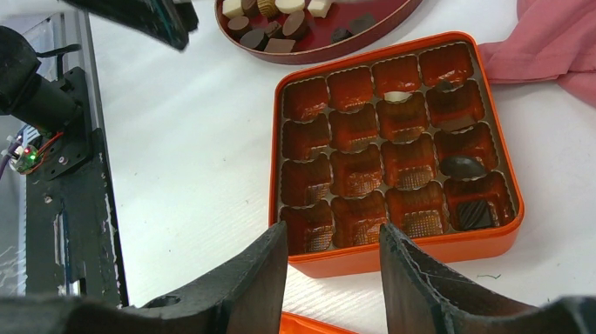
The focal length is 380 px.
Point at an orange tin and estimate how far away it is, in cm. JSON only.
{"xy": [362, 146], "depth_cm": 34.5}
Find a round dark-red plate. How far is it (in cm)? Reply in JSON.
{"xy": [390, 10], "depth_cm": 42.6}
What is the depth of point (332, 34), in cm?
42.5
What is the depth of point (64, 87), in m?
0.558
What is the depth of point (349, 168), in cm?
33.5
